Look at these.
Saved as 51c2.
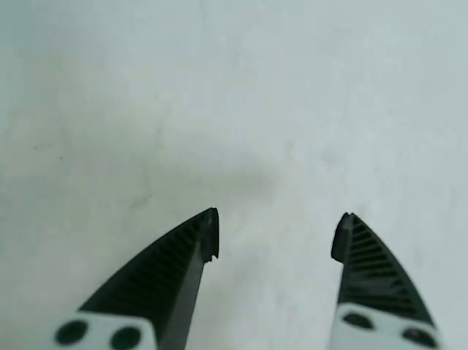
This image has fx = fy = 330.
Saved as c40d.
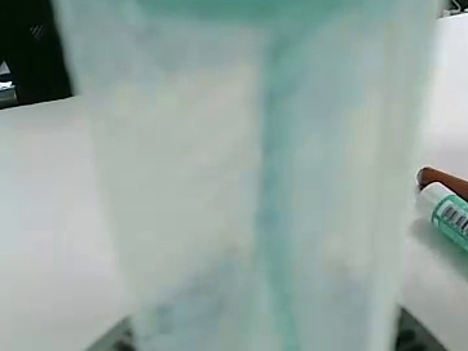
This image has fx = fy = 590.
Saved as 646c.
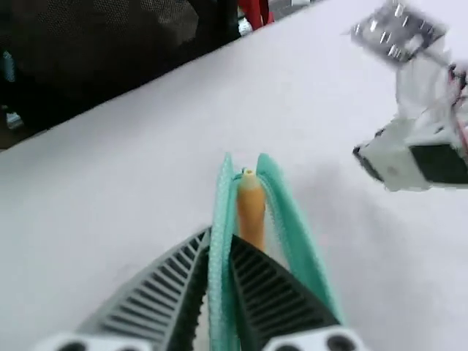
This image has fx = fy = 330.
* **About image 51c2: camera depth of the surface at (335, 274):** 7 inches
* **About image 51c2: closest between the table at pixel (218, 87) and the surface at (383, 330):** The surface at (383, 330)
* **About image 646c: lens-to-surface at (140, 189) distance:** 13 inches
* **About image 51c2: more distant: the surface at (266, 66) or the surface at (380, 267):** The surface at (266, 66)
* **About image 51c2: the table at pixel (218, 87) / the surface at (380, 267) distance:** 5 inches
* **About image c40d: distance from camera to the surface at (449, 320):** 9 inches
